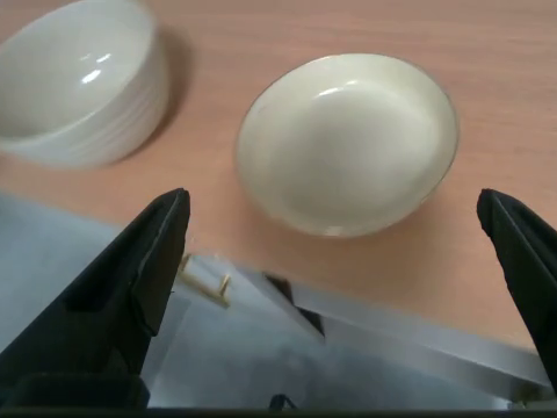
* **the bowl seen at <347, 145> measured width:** 15 centimeters
